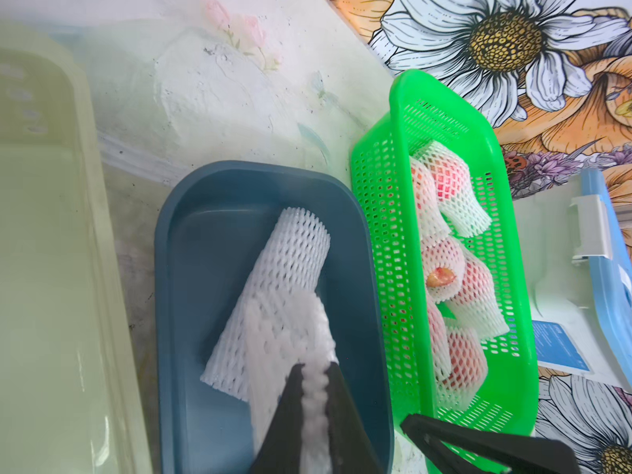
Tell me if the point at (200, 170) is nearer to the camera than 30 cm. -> yes
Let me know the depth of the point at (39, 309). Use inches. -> 5.9
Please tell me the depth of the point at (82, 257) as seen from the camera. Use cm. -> 16.2
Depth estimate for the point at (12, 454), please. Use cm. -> 13.8
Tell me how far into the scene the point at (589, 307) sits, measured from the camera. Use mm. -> 319
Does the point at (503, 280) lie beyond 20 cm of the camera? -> yes
